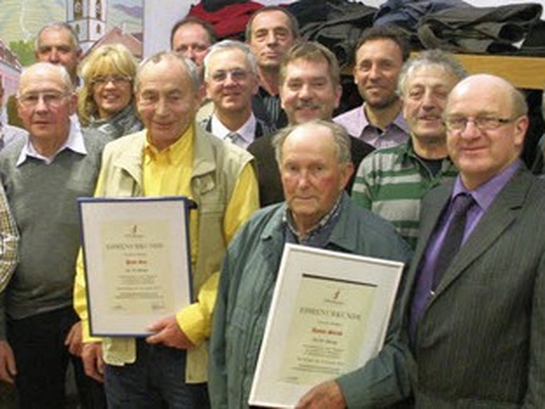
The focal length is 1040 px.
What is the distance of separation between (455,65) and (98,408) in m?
1.49

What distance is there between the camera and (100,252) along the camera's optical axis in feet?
9.30

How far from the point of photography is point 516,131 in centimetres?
231

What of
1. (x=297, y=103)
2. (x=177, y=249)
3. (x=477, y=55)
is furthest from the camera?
(x=477, y=55)

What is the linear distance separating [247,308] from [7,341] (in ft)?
3.44

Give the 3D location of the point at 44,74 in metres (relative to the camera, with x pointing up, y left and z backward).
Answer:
(0.40, 0.69, -3.10)

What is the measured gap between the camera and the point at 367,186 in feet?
9.29

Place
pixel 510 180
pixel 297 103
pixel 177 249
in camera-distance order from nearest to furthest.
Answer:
pixel 510 180, pixel 177 249, pixel 297 103

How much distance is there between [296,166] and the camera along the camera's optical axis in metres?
2.42

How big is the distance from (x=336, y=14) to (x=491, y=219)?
116 inches

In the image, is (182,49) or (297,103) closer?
(297,103)

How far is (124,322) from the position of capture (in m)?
2.83

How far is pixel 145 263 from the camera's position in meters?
2.81

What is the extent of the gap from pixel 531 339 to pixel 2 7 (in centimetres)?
444

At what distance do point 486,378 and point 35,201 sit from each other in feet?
4.82

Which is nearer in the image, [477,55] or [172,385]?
[172,385]

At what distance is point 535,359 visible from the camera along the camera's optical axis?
2151 mm

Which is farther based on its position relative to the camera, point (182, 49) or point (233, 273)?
point (182, 49)

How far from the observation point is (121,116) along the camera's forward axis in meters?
3.57

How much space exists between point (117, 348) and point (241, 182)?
1.88ft

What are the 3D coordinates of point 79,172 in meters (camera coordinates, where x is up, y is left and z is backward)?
(0.10, 0.58, -3.08)

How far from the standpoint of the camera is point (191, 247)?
111 inches

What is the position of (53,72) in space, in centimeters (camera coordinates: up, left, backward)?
(40, 67, -311)
